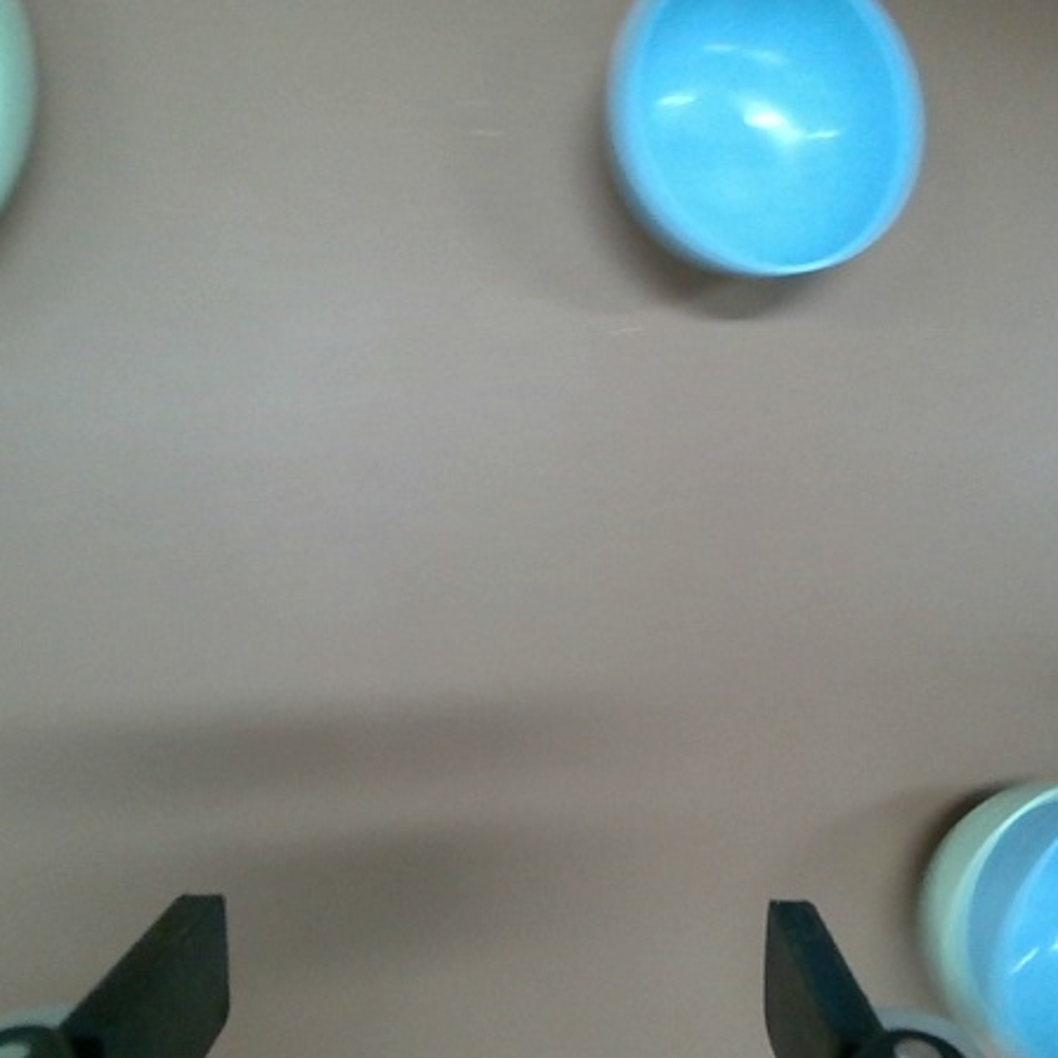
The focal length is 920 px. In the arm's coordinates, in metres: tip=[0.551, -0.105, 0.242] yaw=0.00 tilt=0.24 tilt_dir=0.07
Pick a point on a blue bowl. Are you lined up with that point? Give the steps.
Blue bowl: at (763, 114)
Going straight down, the gripper lands at: (404, 681)
Error right in the picture ~ 0.169 m
Error up in the picture ~ 0.251 m
Picture right, in the arm's axes = (cos(yaw), sin(yaw)) = (cos(0.00), sin(0.00)) = (1.000, 0.000)
Picture up, in the arm's axes = (-sin(yaw), cos(yaw)) = (0.000, 1.000)
Move = error right * picture right + error up * picture up = 0.169 * (1.000, 0.000) + 0.251 * (0.000, 1.000) = (0.169, 0.251) m
Goal = tip + move = (0.551, -0.105) + (0.169, 0.251) = (0.720, 0.146) m
Distance to move = sqrt(0.169**2 + 0.251**2) = 0.303 m
Lined up (within 0.02 m)? 0.303 >= 0.02, so no
